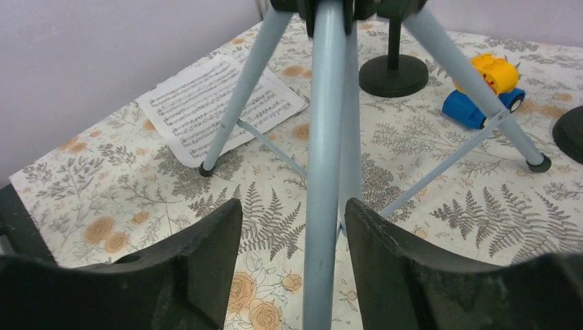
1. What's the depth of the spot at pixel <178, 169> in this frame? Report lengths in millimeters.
431 millimeters
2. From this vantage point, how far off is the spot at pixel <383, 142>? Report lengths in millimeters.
393 millimeters
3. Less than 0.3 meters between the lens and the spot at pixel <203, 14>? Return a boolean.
false
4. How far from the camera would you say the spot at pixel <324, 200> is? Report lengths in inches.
4.8 inches
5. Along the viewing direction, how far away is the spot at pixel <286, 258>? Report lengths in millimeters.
305 millimeters
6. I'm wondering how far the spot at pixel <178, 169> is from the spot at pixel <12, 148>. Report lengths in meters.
0.344 meters
